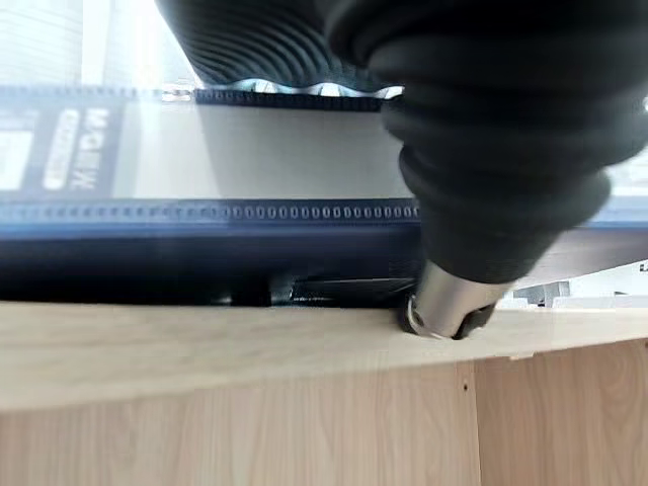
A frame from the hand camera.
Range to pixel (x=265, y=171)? 8.1 cm
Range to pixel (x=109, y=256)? 8.4 cm
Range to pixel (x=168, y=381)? 7.9 cm
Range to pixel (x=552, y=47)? 4.1 cm
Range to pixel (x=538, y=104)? 4.6 cm
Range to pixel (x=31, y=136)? 7.4 cm
